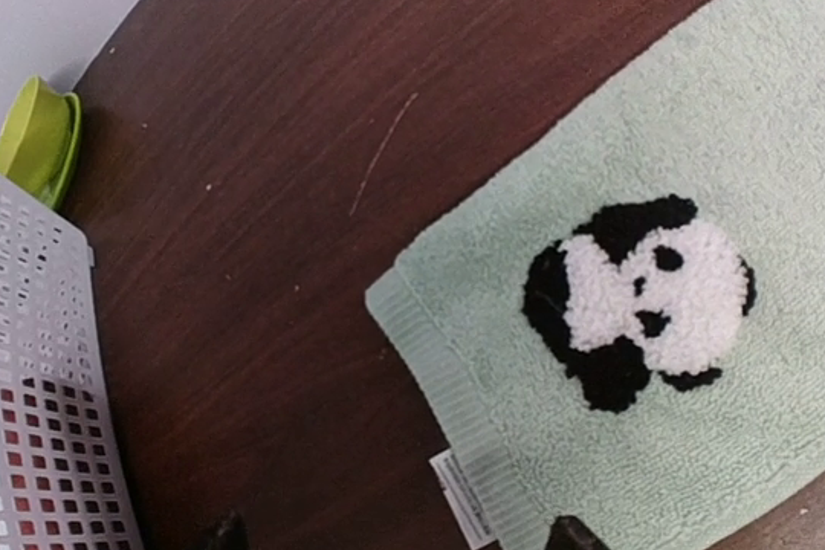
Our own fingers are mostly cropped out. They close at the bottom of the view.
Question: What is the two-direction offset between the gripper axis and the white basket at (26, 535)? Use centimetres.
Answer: 15.3 left, then 7.5 down

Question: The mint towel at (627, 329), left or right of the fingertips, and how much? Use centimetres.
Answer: 6.4 right

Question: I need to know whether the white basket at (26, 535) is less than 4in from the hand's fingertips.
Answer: no

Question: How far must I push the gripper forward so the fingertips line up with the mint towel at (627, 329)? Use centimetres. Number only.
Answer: 5.3

